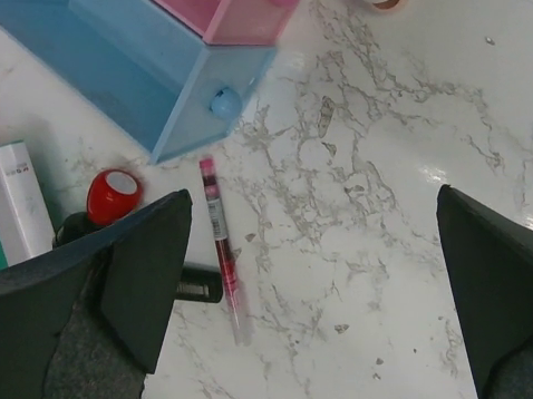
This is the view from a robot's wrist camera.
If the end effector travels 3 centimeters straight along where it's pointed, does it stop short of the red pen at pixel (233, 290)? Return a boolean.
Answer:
True
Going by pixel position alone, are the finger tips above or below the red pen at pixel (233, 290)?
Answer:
Above
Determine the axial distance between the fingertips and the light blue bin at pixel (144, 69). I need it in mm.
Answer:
161 millimeters
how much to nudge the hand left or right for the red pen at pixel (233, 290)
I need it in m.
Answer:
Left: 0.060 meters
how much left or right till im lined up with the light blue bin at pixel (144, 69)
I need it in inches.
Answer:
Left: 4.8 inches
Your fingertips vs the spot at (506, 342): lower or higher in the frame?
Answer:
Higher
